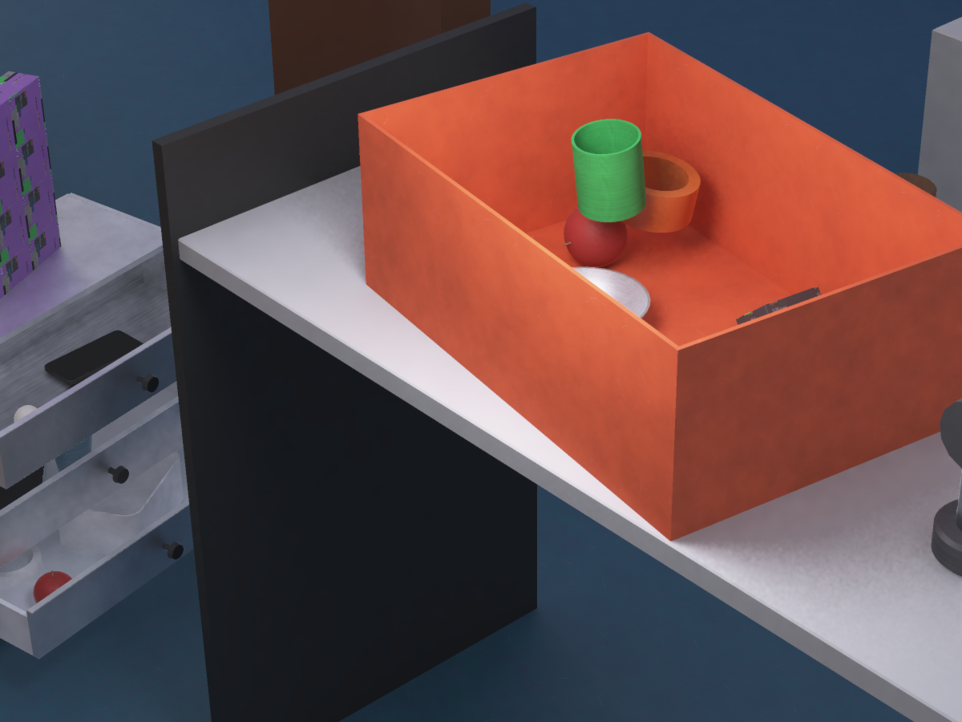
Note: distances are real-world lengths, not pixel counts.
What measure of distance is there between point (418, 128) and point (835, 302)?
1.990ft

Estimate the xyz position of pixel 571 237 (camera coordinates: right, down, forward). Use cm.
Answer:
(10.6, -14.3, 262.0)

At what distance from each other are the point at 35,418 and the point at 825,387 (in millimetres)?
1315

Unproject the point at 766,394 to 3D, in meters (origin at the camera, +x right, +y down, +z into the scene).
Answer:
(0.277, 0.032, 2.179)

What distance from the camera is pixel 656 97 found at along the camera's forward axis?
8.895ft

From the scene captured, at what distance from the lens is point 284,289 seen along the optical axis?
8.615 feet

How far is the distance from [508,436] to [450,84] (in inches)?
28.82

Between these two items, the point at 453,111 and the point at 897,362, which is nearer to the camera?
the point at 897,362

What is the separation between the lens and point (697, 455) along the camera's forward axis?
2.164 metres

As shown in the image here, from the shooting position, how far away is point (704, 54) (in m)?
5.279

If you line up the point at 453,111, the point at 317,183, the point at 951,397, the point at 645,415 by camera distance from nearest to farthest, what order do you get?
1. the point at 645,415
2. the point at 951,397
3. the point at 453,111
4. the point at 317,183

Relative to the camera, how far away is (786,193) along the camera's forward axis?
8.345ft

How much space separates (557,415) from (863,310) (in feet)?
1.103

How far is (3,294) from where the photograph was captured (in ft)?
11.065

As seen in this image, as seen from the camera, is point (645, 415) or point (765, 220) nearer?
point (645, 415)

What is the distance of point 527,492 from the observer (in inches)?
133.67

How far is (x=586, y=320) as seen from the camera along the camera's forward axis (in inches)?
87.11
